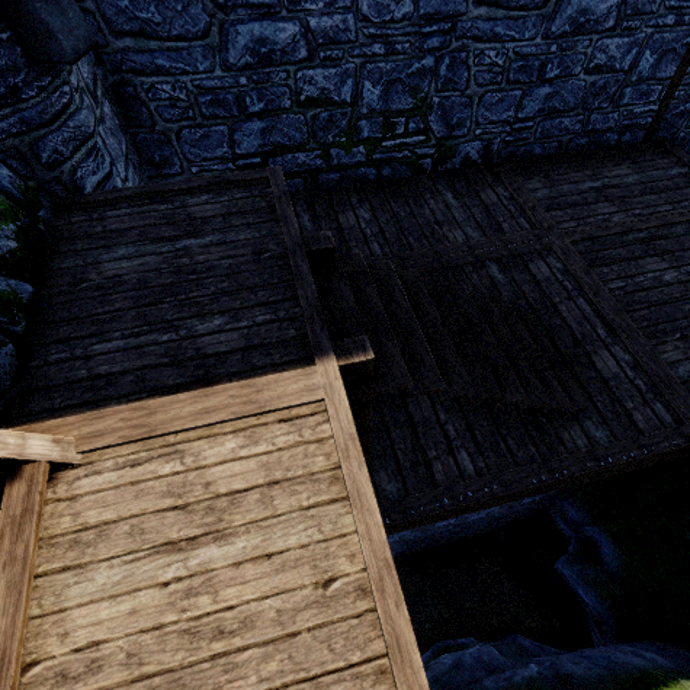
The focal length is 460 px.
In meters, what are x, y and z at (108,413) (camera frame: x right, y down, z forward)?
(-1.70, 0.50, 3.42)

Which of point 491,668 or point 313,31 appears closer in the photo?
point 491,668

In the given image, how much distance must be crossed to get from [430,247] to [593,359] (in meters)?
3.02

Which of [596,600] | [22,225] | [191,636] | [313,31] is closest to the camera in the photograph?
[191,636]

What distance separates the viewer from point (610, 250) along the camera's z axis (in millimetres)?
7496

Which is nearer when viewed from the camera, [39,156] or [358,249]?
[39,156]

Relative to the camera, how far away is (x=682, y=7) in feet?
25.2

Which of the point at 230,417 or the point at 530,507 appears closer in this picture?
the point at 230,417

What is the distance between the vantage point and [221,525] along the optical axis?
290cm

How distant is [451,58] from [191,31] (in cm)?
385

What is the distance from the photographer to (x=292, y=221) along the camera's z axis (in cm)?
477

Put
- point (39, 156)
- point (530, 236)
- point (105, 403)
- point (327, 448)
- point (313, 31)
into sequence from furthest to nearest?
point (530, 236) > point (313, 31) > point (39, 156) > point (105, 403) > point (327, 448)

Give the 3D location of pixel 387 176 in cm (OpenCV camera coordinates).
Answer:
(81, -311, 883)

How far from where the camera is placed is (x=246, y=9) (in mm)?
6502

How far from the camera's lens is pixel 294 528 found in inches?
113

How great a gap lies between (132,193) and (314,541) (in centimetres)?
416

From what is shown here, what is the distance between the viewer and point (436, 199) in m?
8.44

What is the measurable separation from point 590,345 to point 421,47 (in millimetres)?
5127

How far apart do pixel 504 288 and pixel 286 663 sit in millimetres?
5915

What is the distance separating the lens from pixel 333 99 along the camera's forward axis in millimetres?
7597

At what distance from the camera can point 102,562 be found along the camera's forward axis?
2.79 meters

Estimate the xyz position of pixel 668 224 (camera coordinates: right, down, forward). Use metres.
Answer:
(5.58, -2.05, 7.85)

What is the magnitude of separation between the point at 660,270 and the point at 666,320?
1.08 m
